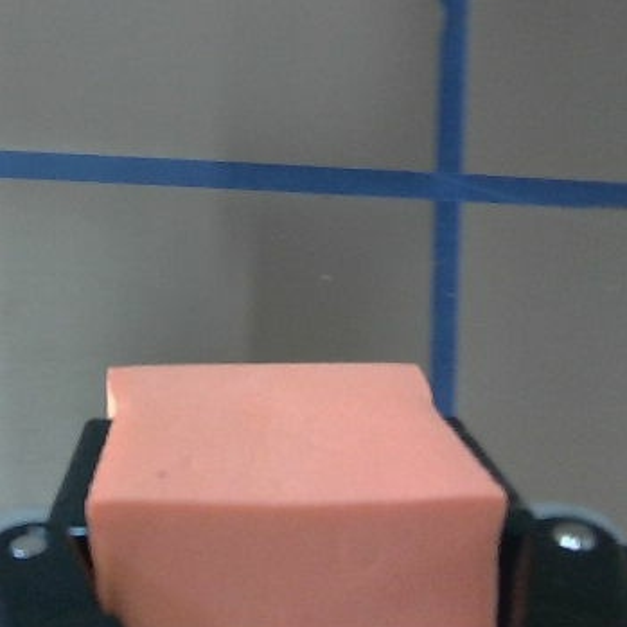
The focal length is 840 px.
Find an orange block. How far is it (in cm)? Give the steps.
Location: (293, 520)
Edges: (90, 527), (500, 527)
Size in pixels = 500 - 90 = 410 px
Physical size ≈ 5.9 cm
Distance from the camera = focal length × physical size / size in pixels = 840 × 5.9 / 410 = 12.1 cm
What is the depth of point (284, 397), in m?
0.157
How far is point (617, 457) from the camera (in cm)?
30.4
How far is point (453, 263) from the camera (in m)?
0.298
